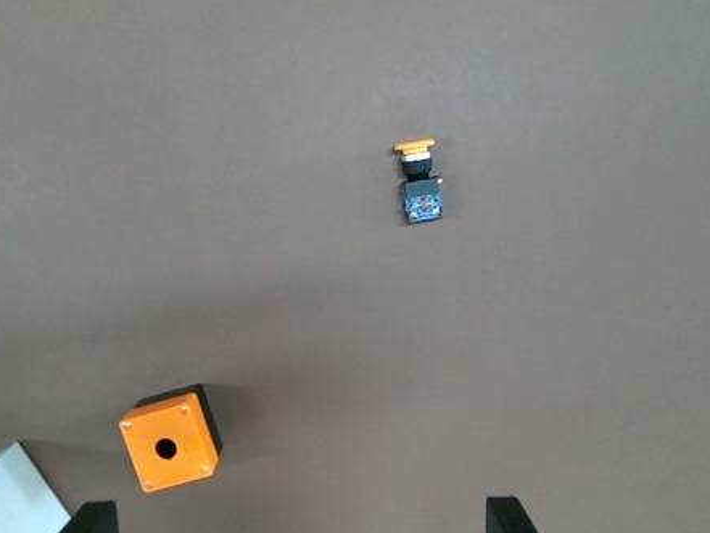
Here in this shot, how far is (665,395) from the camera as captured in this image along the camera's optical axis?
66.9cm

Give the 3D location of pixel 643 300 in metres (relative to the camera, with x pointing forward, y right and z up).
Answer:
(0.652, 0.300, -0.036)

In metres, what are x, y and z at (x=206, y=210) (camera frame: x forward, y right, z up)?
(0.626, -0.149, 0.056)

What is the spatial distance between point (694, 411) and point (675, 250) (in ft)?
0.589

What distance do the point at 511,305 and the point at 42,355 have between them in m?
0.492

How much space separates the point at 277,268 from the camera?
0.636 meters

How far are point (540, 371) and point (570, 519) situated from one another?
0.585ft

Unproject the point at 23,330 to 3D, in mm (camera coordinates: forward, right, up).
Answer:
(636, -345, -67)

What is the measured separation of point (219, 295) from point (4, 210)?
0.762ft

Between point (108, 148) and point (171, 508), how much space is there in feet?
1.273

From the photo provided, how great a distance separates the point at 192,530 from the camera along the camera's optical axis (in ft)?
2.216

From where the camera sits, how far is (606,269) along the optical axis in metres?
0.646

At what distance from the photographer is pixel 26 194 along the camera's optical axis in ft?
2.026

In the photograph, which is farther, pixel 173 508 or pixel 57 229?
pixel 173 508

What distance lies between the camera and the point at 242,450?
0.664 m

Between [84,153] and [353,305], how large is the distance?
0.308 m

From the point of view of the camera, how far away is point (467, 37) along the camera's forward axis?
23.95 inches

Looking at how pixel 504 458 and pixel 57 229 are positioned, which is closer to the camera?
pixel 57 229

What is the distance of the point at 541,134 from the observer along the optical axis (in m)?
0.624

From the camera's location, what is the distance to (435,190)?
1.987ft

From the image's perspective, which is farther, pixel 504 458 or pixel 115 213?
pixel 504 458
